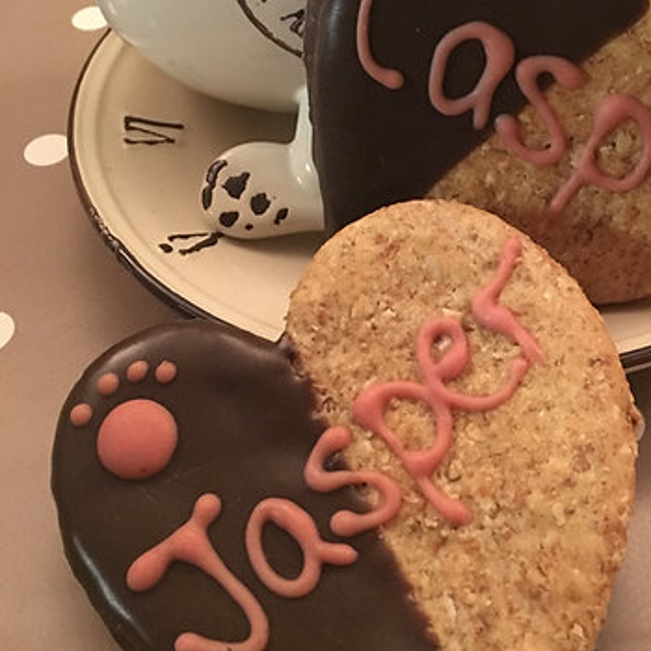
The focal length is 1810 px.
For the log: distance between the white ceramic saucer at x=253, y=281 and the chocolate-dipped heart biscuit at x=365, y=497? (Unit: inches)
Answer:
2.3 in
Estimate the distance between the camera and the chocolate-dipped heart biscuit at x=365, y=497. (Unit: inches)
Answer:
11.6 in
